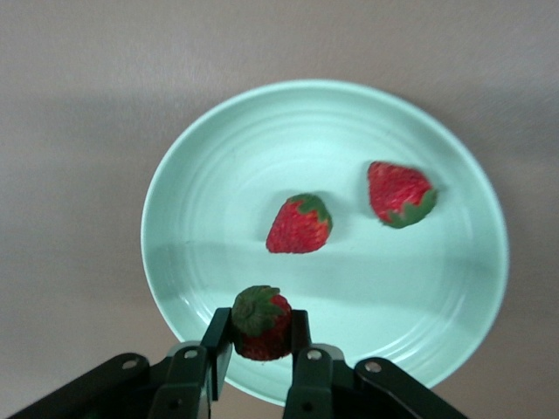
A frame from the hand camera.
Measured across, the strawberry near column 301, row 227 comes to 3.1 centimeters.
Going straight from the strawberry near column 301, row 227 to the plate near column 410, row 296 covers 8.3 centimeters.
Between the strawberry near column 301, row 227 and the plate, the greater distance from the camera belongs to the plate.
